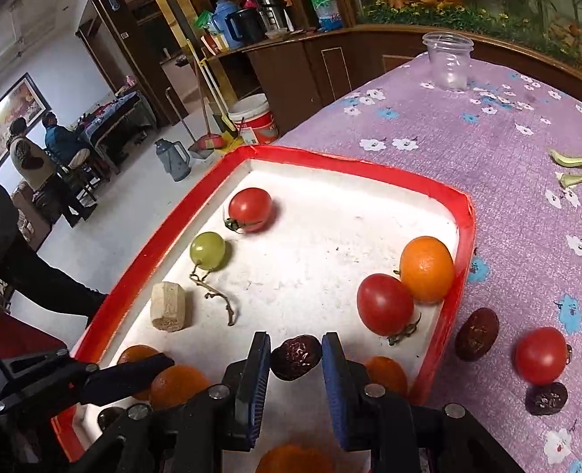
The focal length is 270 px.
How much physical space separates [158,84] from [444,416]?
3.852 meters

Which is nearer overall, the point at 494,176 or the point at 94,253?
the point at 494,176

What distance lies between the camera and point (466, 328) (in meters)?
0.114

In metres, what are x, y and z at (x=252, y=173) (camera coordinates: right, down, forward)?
(-0.037, -0.062, 0.255)

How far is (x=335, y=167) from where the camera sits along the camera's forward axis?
0.203 meters

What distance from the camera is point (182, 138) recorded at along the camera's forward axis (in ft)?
8.623

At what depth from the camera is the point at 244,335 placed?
0.511ft

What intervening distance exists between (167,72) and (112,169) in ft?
6.528

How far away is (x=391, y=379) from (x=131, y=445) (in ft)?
0.331

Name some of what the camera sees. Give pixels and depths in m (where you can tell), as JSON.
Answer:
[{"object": "red cherry tomato", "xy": [540, 355]}, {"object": "wrinkled dark red date", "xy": [296, 358], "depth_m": 0.114}]

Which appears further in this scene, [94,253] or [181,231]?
[94,253]

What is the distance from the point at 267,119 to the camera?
1705mm

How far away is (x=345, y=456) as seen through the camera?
99mm

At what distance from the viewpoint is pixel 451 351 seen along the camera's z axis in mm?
121

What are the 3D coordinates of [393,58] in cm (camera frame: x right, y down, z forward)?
(47.1, -86.1, 101.1)

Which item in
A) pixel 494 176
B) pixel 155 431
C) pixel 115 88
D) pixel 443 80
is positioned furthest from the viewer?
pixel 115 88

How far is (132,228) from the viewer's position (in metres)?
1.831

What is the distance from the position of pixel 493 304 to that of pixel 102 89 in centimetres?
526.2
